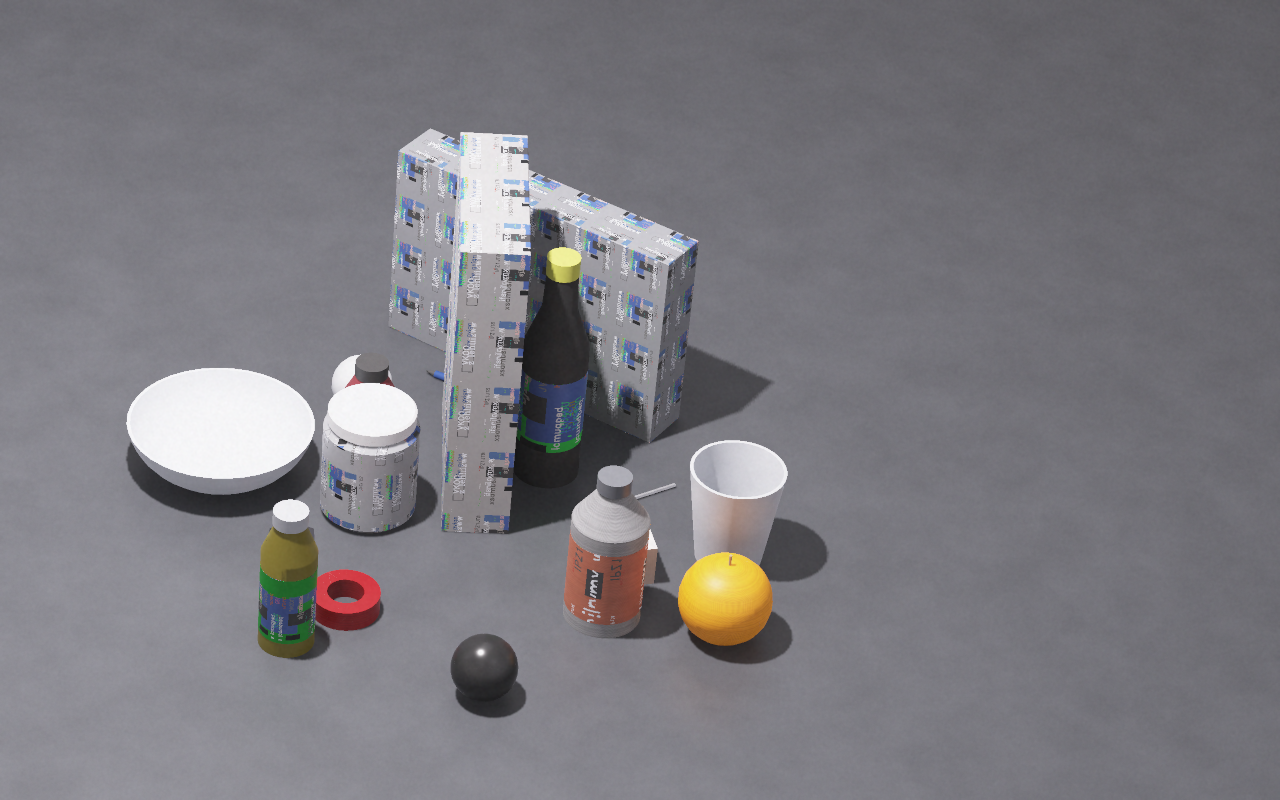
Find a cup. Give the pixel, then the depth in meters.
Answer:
(734, 498), 3.264 meters

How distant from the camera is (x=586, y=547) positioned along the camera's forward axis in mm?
3196

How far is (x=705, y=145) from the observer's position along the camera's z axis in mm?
3911

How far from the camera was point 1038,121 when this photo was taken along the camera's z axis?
4.007 m

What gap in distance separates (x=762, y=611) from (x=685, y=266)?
0.355m

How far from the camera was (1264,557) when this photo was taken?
3.419 m

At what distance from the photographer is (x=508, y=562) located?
3.320 meters

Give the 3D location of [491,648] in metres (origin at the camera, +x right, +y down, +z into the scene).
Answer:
(-0.123, 0.206, 3.135)

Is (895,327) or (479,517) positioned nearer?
(479,517)

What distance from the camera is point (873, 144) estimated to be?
3.941 metres

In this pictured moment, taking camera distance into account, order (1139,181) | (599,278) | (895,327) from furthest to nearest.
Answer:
(1139,181), (895,327), (599,278)

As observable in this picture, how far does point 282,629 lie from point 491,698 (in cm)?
18.7

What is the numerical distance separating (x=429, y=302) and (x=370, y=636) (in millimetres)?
442

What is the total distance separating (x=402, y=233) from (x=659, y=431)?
30.5cm

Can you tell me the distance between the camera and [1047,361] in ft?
11.955

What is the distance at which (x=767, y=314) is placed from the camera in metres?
3.668

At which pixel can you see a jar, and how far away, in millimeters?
(370, 458), 3281 millimeters

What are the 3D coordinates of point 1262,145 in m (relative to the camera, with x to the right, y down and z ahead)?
(0.659, -0.270, 4.006)

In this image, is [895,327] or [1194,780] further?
[895,327]
